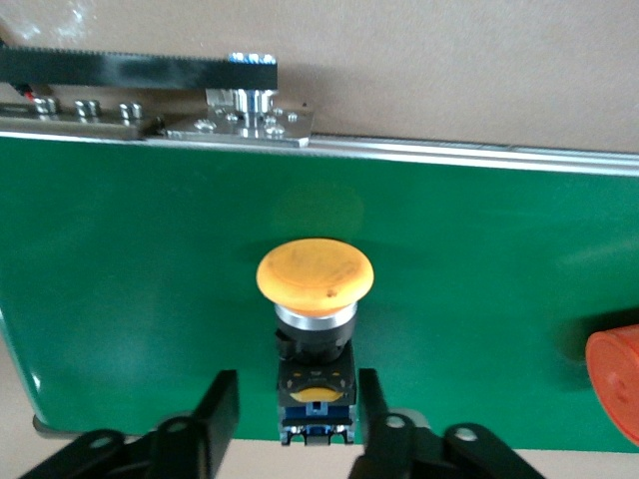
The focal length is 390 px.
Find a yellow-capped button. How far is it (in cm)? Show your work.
Pixel: (314, 276)
Opposite edges: (257, 277), (372, 277)
Apparent size = 372 − 257 = 115 px
True size ≈ 4.1 cm
Depth = focal length × true size ÷ apparent size = 390 × 4.1 ÷ 115 = 13.9 cm
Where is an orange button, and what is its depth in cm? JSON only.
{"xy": [611, 349], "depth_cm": 15.4}
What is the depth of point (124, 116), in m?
0.133
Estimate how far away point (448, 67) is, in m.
0.181
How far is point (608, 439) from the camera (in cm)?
19.7
